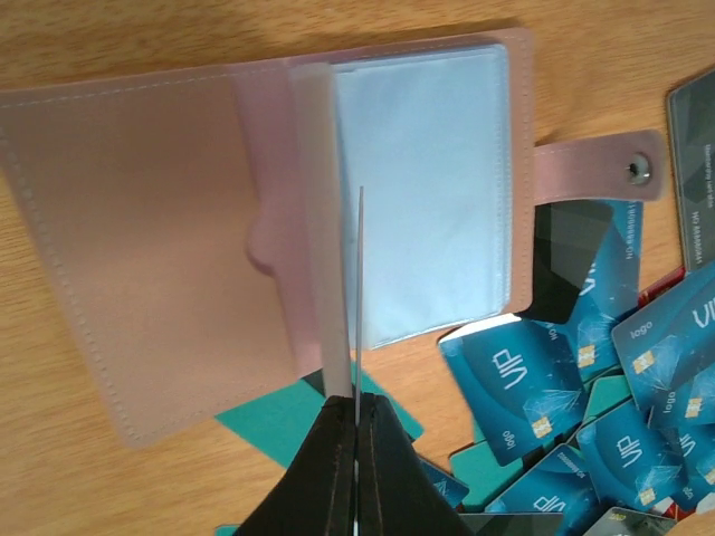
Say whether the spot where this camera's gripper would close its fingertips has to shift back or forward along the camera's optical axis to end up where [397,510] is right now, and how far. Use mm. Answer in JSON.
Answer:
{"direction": "back", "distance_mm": 41}

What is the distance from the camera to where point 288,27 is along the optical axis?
0.128m

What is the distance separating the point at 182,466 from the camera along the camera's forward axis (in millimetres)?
172

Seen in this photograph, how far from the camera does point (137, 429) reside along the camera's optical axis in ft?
0.456

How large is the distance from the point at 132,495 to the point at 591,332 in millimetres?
207

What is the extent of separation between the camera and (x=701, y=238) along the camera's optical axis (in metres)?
0.195

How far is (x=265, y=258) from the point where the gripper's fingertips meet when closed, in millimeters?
63

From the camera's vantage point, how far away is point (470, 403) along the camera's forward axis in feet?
0.645

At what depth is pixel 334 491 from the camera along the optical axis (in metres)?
0.060

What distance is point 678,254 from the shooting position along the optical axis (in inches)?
7.79

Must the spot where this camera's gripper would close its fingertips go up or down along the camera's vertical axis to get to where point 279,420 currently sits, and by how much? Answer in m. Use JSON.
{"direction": "down", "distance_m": 0.029}

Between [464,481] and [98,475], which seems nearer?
[98,475]

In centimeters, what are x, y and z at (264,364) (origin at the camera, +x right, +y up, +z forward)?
(-3.1, -3.4, 14.9)

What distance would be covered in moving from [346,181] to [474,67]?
0.054 metres

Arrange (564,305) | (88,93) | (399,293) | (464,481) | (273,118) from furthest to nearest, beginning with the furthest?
1. (464,481)
2. (564,305)
3. (399,293)
4. (273,118)
5. (88,93)

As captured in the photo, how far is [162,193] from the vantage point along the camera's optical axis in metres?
0.123

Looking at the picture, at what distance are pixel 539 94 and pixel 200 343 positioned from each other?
0.472 feet

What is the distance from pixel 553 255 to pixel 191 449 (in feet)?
0.538

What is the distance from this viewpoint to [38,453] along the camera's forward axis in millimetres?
155

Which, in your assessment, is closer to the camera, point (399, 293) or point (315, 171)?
point (315, 171)

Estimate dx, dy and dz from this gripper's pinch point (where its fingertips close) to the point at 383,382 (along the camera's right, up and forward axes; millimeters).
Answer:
(12, -15, 86)

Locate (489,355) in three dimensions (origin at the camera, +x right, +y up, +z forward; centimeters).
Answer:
(5.9, -3.9, 18.9)

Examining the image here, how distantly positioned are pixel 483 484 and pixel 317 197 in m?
0.175

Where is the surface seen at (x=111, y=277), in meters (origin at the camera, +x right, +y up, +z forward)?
(-0.069, -0.004, 0.124)

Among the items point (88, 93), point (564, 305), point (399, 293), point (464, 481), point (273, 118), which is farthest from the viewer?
point (464, 481)

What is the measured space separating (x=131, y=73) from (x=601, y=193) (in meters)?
0.153

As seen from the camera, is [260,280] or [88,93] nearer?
[88,93]
